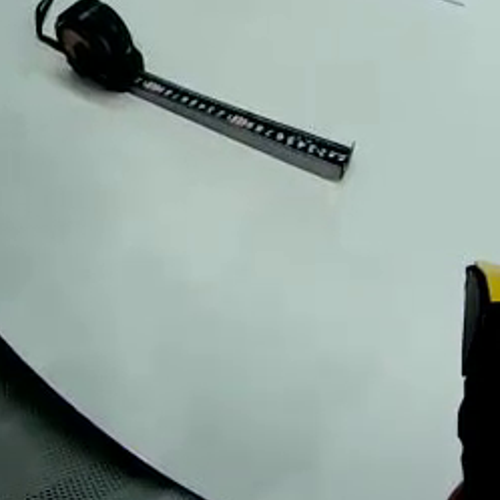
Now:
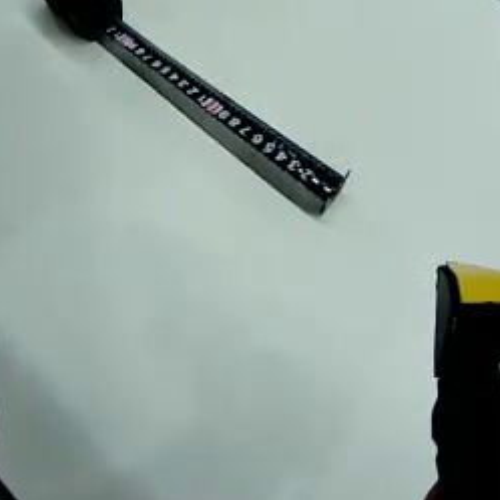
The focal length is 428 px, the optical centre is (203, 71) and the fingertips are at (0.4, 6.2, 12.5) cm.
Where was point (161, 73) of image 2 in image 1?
[190, 105]
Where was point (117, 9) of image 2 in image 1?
[139, 62]
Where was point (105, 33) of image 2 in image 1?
[134, 83]
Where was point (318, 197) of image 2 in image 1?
[337, 166]
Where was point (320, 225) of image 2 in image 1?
[338, 191]
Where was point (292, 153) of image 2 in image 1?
[308, 140]
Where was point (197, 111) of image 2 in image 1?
[227, 127]
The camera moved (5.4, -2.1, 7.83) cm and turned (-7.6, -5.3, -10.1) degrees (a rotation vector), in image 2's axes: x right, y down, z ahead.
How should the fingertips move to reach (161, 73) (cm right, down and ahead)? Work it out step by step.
Same point in image 1: (190, 105)
Lens distortion: small
Corrected for the turn = (190, 105) rotated by (7.6, 5.3, 10.1) degrees = (229, 49)
Parallax in x = 229 - 161 = 68 px
Pixels from centre = 229 - 203 = 26 px
Depth = (focal length · move right - pixels from centre · move ahead) / parallax = (428 · 5.4 - 26 · 7.83) / 68 = (2311.2 - 203.58) / 68 = 2107.62 / 68 = 31.0 cm
Right of the camera = (x - centre x) · depth / focal length = (161 - 203) · 31.0 / 428 = -3.0 cm
Down from the camera = (y - centre y) · depth / focal length = (73 - 71) · 31.0 / 428 = 0.1 cm
Offset = (right, down, depth) - fingertips = (-3.0, 0.1, 31.0) - (0.4, 6.2, 12.5) = (-3.4, -6.1, 18.5) cm
Would closing now pinch that exact spot? no
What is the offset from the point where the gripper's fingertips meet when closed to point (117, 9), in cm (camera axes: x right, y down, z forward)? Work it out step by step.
Same point in image 1: (139, 62)
Lens distortion: small
Corrected for the turn = (139, 62) rotated by (7.6, 5.3, 10.1) degrees = (186, -2)
Parallax in x = 186 - 117 = 69 px
Pixels from centre = 186 - 203 = -17 px
Depth = (focal length · move right - pixels from centre · move ahead) / parallax = (428 · 5.4 - (-17) · 7.83) / 69 = (2311.2 - (-133.11)) / 69 = 2444.31 / 69 = 35.4 cm
Right of the camera ≈ -7.3 cm
Down from the camera ≈ -5.3 cm
Offset = (right, down, depth) - fingertips = (-7.3, -5.3, 35.4) - (0.4, 6.2, 12.5) = (-7.7, -11.5, 22.9) cm
Would closing now pinch that exact spot? no
